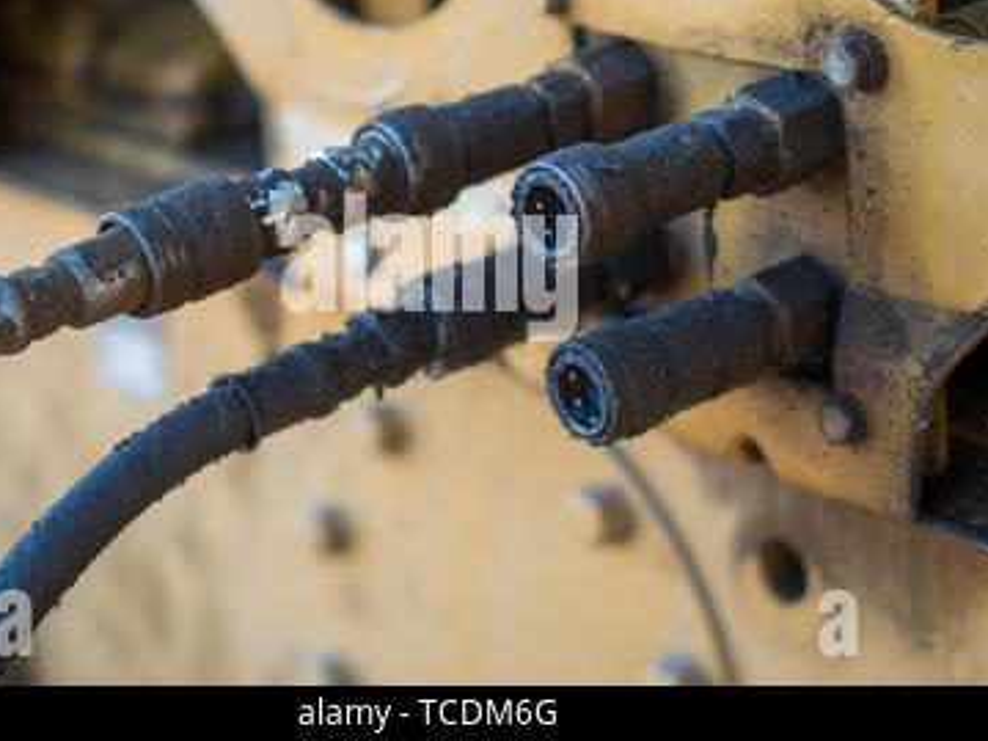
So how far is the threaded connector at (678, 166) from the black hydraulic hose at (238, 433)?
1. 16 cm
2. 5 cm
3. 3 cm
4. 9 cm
1
